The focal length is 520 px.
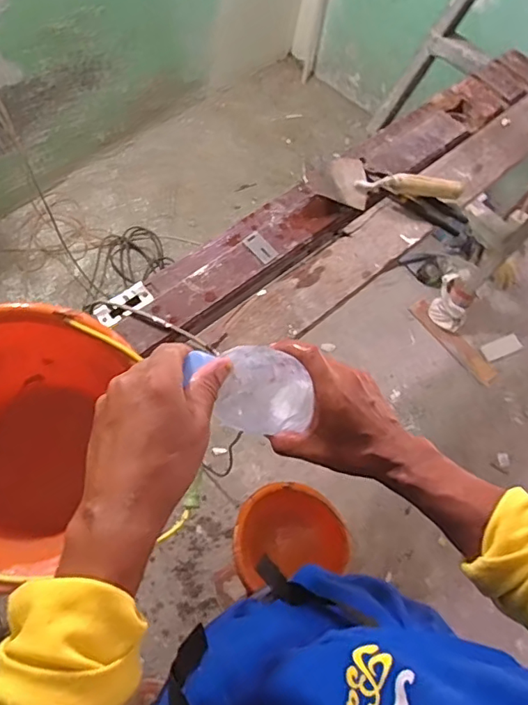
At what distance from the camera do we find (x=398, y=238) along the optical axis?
922 mm

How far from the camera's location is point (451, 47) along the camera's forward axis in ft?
4.047

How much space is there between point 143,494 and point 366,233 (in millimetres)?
707

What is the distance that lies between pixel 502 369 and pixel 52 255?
1.445 metres

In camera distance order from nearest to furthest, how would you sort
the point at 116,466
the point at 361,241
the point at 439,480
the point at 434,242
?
the point at 116,466 → the point at 439,480 → the point at 361,241 → the point at 434,242

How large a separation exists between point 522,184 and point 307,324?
117.5 cm

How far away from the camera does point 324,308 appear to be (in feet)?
2.751

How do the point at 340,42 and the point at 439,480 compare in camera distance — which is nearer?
the point at 439,480

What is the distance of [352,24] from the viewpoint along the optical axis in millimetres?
1740

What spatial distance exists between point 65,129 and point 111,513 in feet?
4.927

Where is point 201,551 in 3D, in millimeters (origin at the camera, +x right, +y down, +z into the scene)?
(-164, 497, 1378)

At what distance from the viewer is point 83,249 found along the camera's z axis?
1.590 metres

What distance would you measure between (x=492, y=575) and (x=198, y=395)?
284 mm

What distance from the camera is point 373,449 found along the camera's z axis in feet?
1.621

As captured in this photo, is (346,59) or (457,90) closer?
(457,90)

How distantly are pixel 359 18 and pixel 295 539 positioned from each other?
1657mm

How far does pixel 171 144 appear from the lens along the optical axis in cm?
191.7

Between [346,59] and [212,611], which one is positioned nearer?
[212,611]

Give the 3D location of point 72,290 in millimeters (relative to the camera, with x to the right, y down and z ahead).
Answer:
(-590, -194, 1541)

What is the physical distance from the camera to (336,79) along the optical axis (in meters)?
1.944

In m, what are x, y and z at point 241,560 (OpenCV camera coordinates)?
(-0.056, 0.457, 1.224)

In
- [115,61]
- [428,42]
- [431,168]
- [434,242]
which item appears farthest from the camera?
[434,242]

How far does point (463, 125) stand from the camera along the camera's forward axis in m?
1.037
